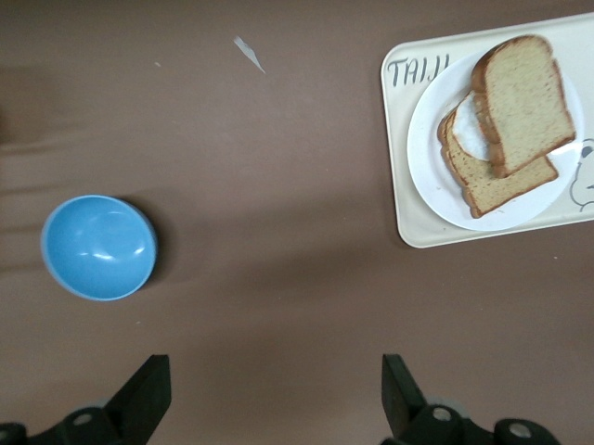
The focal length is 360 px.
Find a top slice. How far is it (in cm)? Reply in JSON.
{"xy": [522, 115], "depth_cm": 41.6}
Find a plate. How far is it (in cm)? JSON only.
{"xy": [436, 184], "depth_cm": 49.0}
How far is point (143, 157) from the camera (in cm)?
47.3
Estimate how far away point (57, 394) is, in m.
0.54
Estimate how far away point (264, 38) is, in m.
0.45
